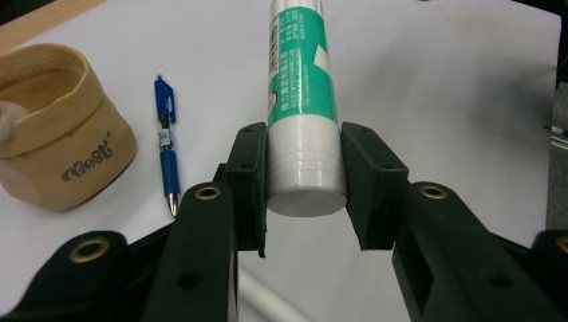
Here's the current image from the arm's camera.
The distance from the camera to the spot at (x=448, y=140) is 9.5 in.
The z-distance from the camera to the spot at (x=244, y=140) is 3.3 in.
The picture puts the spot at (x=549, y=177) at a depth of 8.7 in.
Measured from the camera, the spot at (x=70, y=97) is 6.3 in away.
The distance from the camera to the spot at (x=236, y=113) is 10.1 in.
